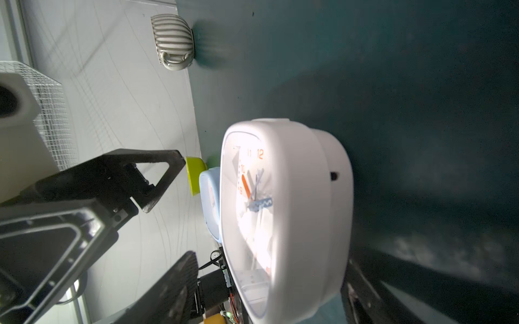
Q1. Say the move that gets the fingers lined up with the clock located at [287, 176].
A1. right: 0.009 meters; up: 0.053 meters

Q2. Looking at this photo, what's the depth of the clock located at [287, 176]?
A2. around 0.067 meters

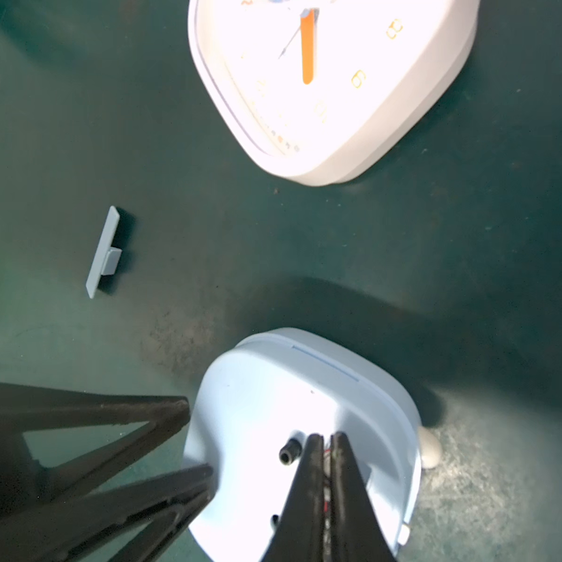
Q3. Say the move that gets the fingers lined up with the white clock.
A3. right: 0.000 meters; up: 0.096 meters

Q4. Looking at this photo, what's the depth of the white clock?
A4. around 0.109 meters

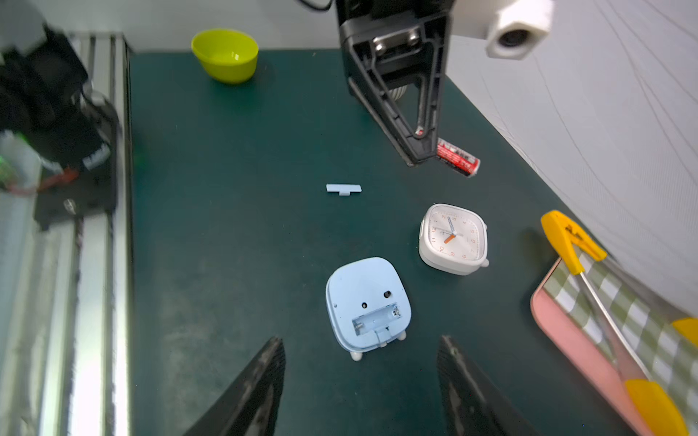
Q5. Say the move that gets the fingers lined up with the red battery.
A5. right: 0.078 meters; up: 0.040 meters

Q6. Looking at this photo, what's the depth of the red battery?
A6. around 0.181 meters

